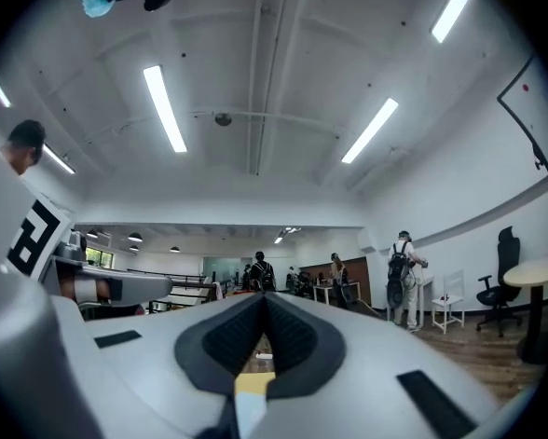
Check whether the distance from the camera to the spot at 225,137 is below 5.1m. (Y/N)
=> Y
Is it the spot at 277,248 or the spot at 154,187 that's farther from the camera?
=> The spot at 277,248
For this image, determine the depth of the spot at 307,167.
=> 3.29m
